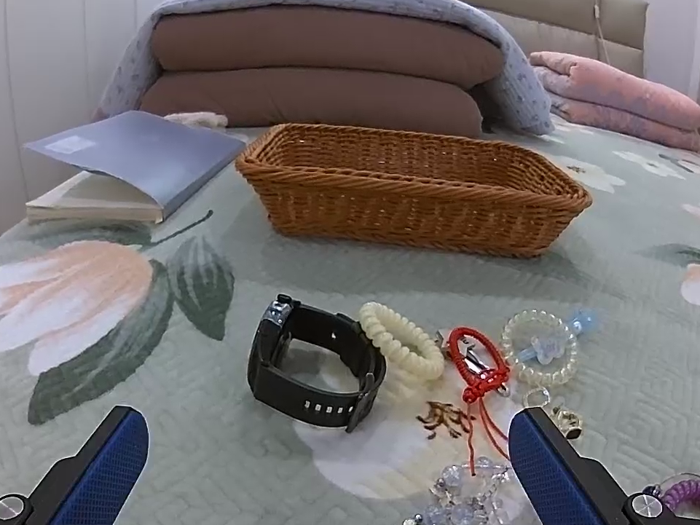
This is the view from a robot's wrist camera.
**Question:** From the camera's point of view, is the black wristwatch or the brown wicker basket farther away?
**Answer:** The brown wicker basket.

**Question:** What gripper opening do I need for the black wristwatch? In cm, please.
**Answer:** 5.9 cm.

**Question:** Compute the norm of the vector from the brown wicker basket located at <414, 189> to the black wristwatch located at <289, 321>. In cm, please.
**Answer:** 14.3 cm.

